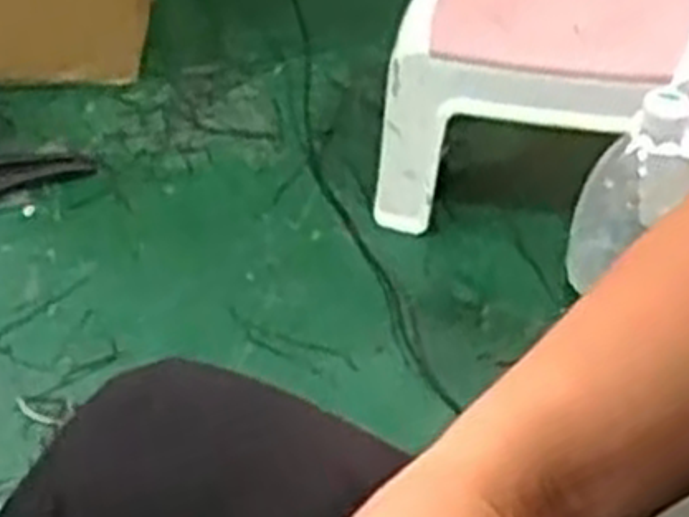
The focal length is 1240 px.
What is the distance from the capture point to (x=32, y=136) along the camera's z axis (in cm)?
134.4

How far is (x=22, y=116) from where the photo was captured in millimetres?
1366

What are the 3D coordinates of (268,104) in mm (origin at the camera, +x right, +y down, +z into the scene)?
(-86, -174, 1398)

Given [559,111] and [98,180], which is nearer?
[559,111]

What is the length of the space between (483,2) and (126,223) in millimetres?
417

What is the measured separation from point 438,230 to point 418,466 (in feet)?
2.746

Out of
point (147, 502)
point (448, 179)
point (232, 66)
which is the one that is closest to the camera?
point (147, 502)

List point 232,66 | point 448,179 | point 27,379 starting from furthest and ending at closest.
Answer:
point 232,66 > point 448,179 > point 27,379

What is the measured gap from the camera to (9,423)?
41.24 inches

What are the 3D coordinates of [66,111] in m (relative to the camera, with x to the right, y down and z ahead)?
(-0.314, -0.166, 1.382)

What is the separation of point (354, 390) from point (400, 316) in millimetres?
86

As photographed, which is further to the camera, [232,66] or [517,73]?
[232,66]

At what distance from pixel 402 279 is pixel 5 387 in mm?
372

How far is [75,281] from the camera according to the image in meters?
1.177

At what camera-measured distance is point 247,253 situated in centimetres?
122.6

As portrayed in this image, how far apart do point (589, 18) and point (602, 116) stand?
0.108 meters

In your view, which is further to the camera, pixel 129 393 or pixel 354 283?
pixel 354 283

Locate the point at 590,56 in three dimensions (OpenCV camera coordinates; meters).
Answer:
(0.220, -0.180, 1.117)

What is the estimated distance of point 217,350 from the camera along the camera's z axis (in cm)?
113.1

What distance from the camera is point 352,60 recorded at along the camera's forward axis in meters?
1.420

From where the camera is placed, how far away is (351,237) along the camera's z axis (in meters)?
1.202

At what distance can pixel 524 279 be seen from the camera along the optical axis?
1153mm

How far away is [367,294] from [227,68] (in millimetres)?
435
